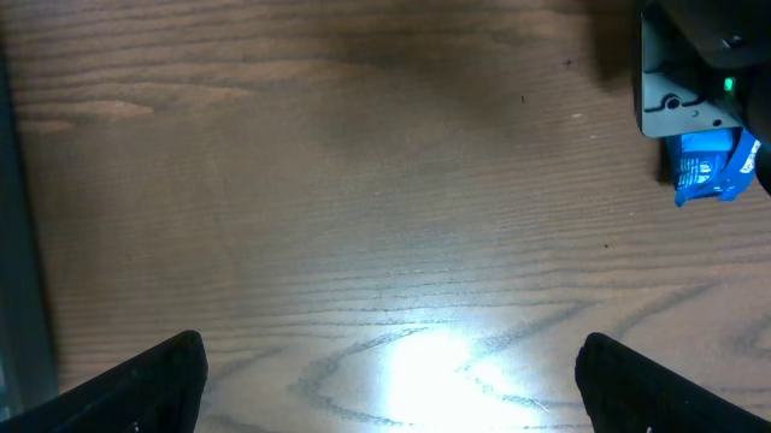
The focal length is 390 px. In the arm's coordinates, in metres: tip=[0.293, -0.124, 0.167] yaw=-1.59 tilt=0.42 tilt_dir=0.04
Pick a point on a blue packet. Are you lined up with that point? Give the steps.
Blue packet: pixel (711, 156)
Going straight down, the gripper lands at: (394, 257)
Gap right in the image ≈ 0.193 m
Gap up in the image ≈ 0.068 m
Image right, in the arm's axes = (cos(yaw), sin(yaw)) = (cos(-1.59), sin(-1.59)) = (-0.019, -1.000)
Image up, in the arm's axes = (-sin(yaw), cos(yaw)) = (1.000, -0.019)
Move = gap right × image right + gap up × image up = 0.193 × (-0.019, -1.000) + 0.068 × (1.000, -0.019) = (0.064, -0.194) m
New position = tip + move = (0.293, -0.124) + (0.064, -0.194) = (0.357, -0.318) m
Length of the move = √(0.064² + (-0.194)²) = 0.204 m
Lined up (within 0.02 m)? 0.204 ≥ 0.02, so no
